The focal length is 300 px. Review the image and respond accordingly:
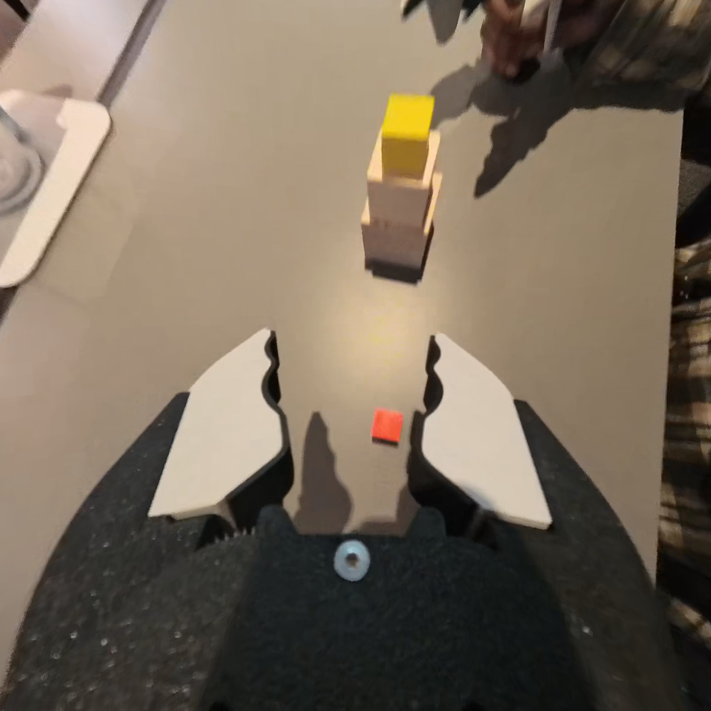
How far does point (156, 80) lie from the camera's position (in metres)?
0.341

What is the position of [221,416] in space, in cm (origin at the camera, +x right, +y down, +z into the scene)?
(-3.6, 1.7, 8.0)

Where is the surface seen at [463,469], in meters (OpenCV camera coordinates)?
(0.025, 0.026, 0.069)

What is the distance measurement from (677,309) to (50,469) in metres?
0.560

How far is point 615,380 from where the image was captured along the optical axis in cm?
22.7

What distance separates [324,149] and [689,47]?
0.305 metres

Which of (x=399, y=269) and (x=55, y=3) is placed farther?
(x=55, y=3)

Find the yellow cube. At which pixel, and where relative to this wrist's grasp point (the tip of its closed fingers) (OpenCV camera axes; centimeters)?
(408, 132), offset (2.9, -10.8, 1.4)

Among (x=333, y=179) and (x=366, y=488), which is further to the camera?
(x=333, y=179)

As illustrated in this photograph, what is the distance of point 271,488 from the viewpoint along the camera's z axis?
71 mm

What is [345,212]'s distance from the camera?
11.07 inches

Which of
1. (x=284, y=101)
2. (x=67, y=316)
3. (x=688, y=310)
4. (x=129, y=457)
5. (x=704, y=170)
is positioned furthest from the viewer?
(x=704, y=170)

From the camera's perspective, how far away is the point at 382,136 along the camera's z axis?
160 mm

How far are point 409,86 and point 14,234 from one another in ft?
1.420

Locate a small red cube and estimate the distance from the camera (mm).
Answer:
(386, 423), 215 mm

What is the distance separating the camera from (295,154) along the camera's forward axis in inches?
11.85

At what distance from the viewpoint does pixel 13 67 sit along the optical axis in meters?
0.369

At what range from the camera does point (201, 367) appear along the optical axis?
0.854 feet

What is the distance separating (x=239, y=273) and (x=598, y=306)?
307mm
